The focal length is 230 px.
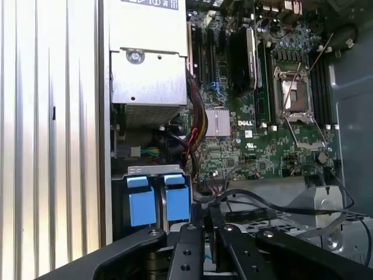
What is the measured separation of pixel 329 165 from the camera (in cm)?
41.6

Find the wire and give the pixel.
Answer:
[266,203]

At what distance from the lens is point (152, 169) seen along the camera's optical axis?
0.639 feet

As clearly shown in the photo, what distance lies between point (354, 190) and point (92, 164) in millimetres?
445

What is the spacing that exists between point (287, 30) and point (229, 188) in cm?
30.4

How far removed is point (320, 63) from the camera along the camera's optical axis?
429 millimetres

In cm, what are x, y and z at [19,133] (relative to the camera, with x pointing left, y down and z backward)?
(22.5, -1.2, -30.8)

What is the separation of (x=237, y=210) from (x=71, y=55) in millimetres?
346

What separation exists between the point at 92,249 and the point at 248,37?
366 mm

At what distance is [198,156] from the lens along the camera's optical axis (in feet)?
1.144

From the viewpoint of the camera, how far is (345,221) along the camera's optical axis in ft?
1.073

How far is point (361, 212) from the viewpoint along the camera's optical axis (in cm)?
39.6

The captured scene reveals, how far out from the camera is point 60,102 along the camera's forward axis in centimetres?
32.8

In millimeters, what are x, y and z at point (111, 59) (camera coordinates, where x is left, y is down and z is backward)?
(59, -67, -185)

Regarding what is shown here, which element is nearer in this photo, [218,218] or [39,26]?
[218,218]

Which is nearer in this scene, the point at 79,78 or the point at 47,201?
the point at 47,201

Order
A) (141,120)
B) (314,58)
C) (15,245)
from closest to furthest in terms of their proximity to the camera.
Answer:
1. (141,120)
2. (15,245)
3. (314,58)

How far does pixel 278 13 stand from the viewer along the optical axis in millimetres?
396
